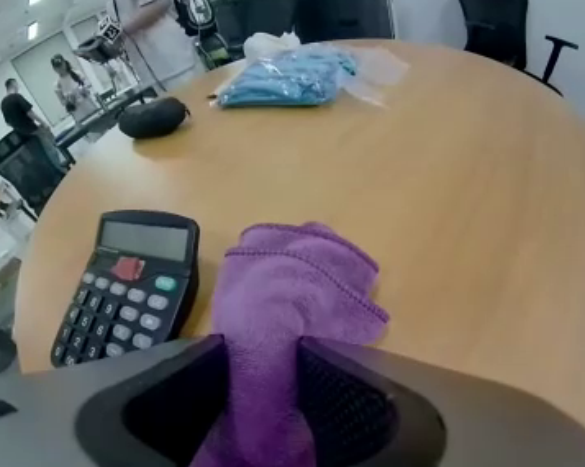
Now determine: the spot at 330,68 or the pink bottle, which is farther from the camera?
pink bottle not visible
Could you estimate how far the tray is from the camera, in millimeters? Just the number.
not in this picture
Between the spot at 131,189 and the spot at 174,294, which is further from where the shot was taken?
spot at 131,189
Do you have the calculator in sight? Yes or no?
yes
Looking at this photo, what's the depth of the spot at 362,118, in millimeters? Just the number.
298
